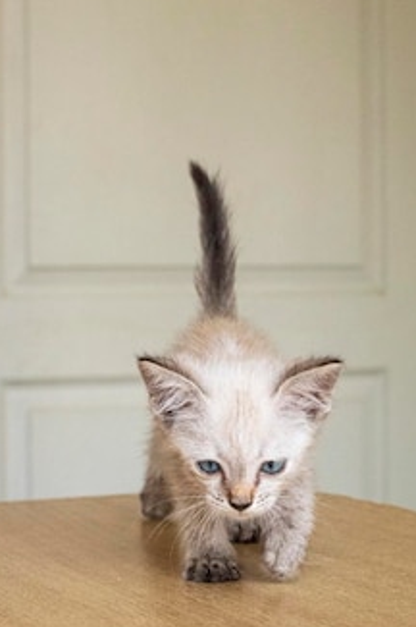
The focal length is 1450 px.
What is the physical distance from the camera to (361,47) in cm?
230

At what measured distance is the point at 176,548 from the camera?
3.34 ft

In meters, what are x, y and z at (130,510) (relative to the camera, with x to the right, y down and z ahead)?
(-0.06, 0.16, 1.20)

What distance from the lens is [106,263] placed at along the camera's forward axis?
2.11 metres

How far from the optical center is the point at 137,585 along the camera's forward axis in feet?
2.83

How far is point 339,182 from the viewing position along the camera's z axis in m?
2.28

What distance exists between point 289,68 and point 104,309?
0.48 m

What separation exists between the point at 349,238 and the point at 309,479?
1.31 metres

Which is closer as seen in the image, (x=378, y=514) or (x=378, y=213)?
(x=378, y=514)

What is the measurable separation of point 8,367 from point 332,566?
120cm

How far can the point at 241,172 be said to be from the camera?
2.19 meters

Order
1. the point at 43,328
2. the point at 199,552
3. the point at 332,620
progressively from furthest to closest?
the point at 43,328 > the point at 199,552 > the point at 332,620

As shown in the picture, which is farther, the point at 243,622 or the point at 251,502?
the point at 251,502

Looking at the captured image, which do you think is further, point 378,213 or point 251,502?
point 378,213

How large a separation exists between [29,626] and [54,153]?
4.59 ft

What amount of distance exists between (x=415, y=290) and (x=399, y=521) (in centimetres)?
127

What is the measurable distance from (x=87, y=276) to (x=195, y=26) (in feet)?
1.35

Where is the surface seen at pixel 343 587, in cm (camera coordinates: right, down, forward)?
(8, 16, 84)

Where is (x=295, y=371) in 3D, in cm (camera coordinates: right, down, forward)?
(6, 4, 96)

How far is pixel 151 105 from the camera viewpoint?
2.13m

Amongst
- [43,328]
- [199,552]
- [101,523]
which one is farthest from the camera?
[43,328]

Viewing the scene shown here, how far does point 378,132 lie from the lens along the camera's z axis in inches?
90.8

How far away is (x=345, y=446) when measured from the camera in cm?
227
